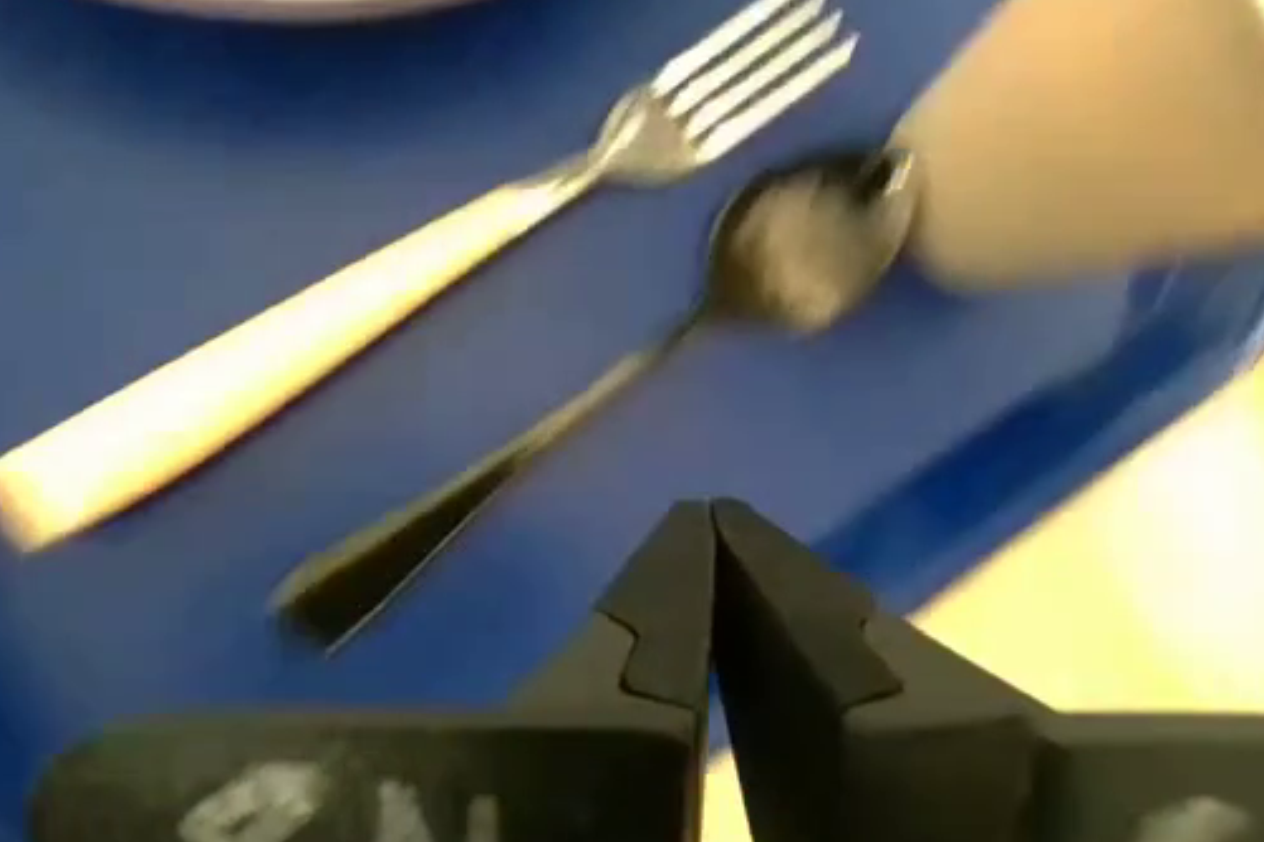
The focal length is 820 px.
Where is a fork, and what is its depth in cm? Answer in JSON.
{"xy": [127, 447], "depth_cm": 14.7}
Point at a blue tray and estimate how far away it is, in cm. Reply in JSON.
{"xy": [109, 170], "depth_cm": 16.1}
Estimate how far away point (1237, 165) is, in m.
0.126
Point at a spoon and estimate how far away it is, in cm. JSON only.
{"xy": [811, 233], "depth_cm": 19.1}
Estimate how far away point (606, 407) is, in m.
0.185
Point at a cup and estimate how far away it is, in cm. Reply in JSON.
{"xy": [1179, 99], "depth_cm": 12.5}
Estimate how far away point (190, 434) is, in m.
0.151
